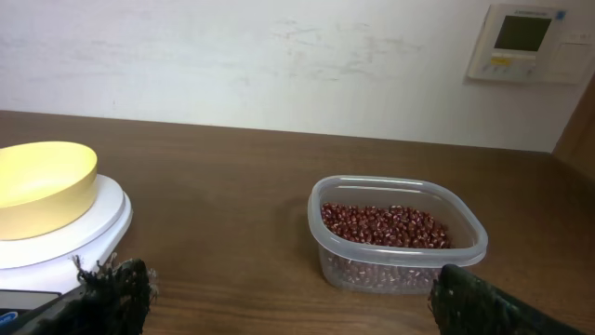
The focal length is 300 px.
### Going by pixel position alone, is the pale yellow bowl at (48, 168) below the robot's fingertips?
no

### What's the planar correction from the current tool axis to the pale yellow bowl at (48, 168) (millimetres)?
left 275 mm and down 69 mm

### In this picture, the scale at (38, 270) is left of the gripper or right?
left

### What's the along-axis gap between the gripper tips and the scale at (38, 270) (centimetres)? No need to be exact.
13 cm

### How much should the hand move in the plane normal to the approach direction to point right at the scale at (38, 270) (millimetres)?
left 225 mm and down 119 mm

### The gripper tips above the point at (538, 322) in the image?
yes

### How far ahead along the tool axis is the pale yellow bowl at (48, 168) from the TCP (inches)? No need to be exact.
9 in

